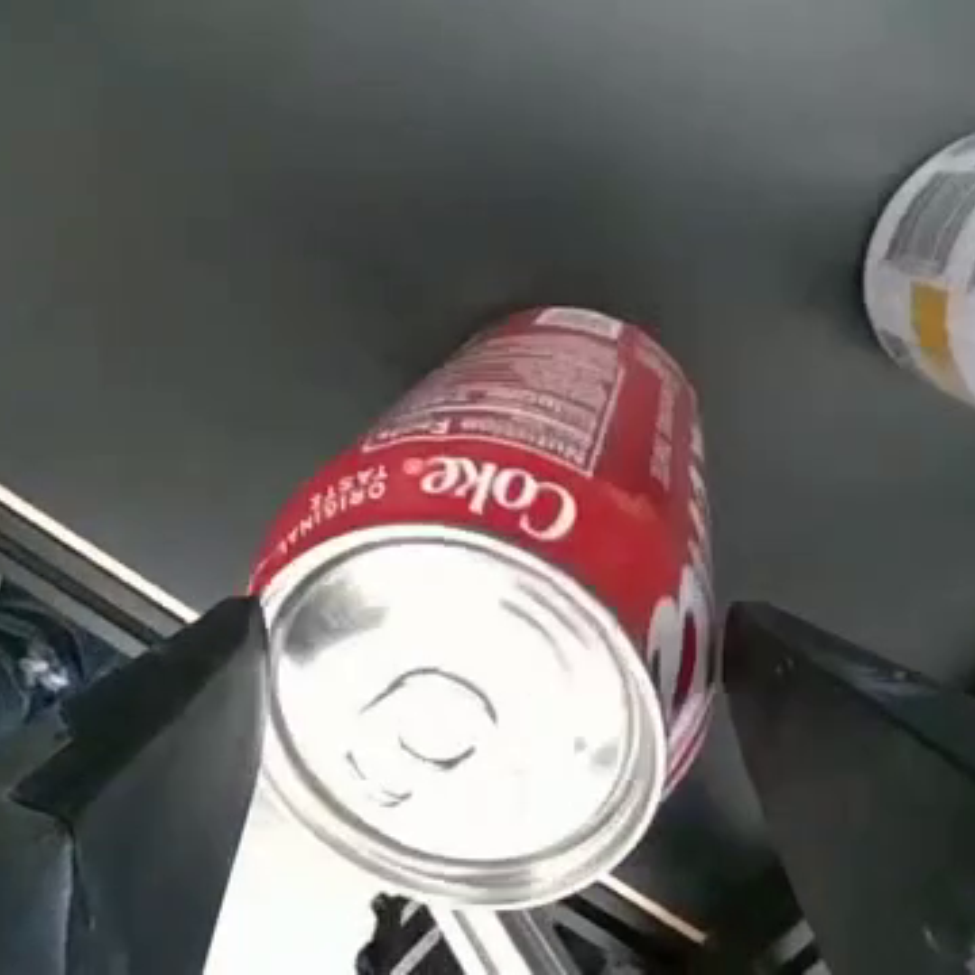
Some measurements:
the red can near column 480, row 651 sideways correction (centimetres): 0.3 left
